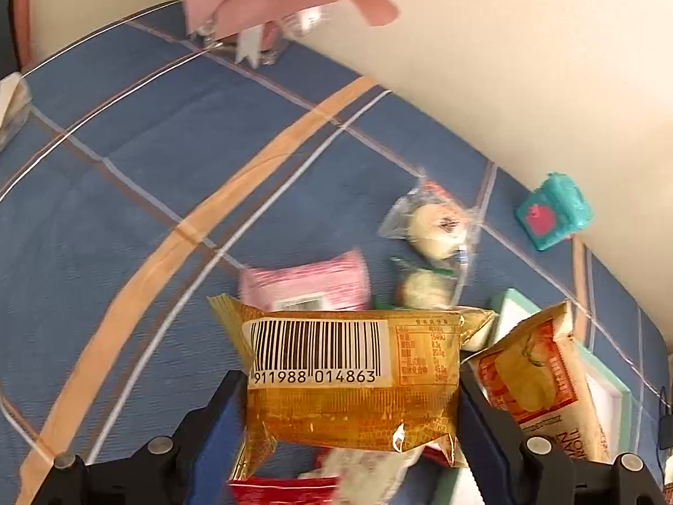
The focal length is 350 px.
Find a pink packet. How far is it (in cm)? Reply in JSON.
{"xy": [308, 283], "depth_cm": 24.5}
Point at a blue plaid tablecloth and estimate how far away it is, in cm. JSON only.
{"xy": [64, 215], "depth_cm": 22.2}
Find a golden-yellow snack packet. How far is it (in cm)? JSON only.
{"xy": [353, 385], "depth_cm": 10.3}
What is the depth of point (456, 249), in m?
0.319
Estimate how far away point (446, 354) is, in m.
0.109
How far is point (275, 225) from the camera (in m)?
0.295
